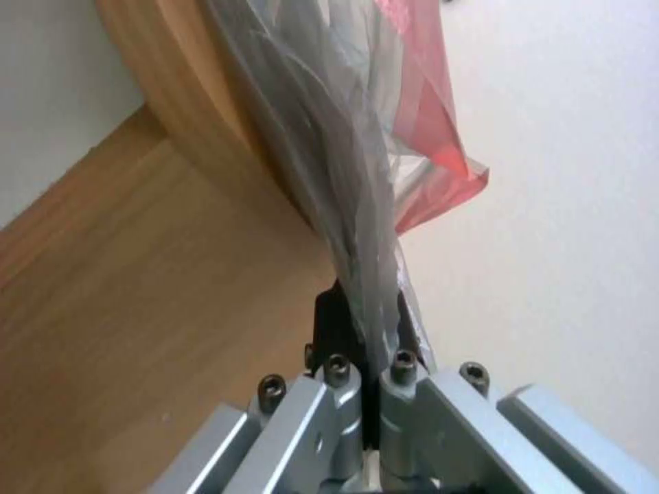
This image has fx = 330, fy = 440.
At what distance from the camera does point (483, 70) appear, in centimetres? A rough figure will do. -> 43 cm
Point (447, 241): less than 70 cm from camera? Reply YES or NO. -> YES
Could you check if point (504, 132) is closer to the camera than 50 cm? Reply YES or NO. -> YES
how far point (447, 241) from point (594, 228)
Use centimetres. A rough figure will do. -> 15 cm
i need the depth for point (594, 228)
Use centimetres. A rough figure will do. -> 36 cm
Depth to point (533, 193), please. Use centimetres. A rough figure will do. -> 38 cm
